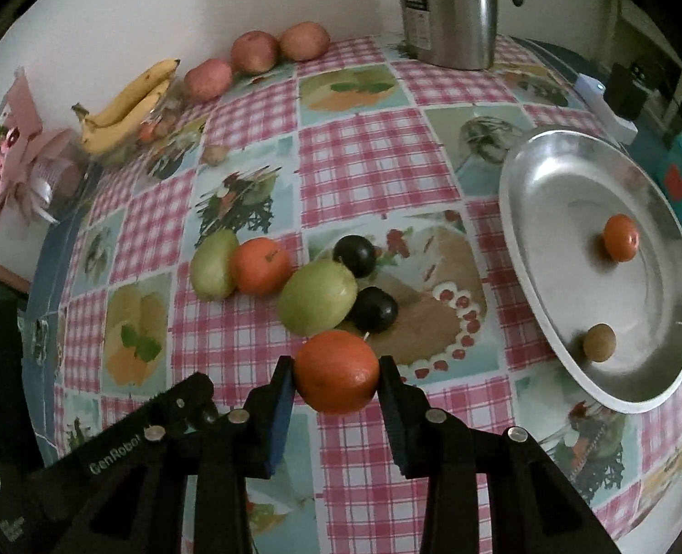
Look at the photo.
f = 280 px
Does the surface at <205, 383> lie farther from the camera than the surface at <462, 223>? no
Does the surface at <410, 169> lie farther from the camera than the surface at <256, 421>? yes
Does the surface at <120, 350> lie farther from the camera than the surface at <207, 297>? yes
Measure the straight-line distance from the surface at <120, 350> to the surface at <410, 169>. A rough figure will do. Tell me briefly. Around 13 inches.
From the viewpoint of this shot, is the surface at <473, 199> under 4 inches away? no
